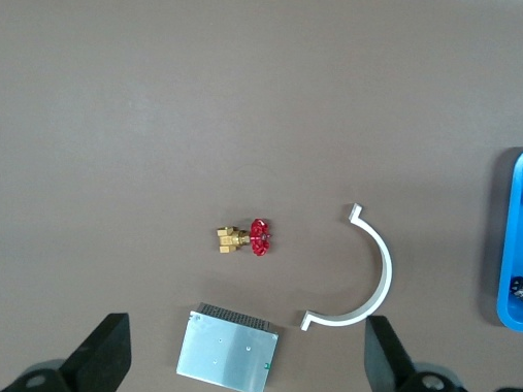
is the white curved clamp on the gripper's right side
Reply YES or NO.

YES

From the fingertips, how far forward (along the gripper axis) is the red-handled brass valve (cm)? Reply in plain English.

Roughly 40.4 cm.

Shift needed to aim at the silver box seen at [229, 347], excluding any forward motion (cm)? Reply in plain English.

Jog 5.2 cm left and 20.3 cm down.

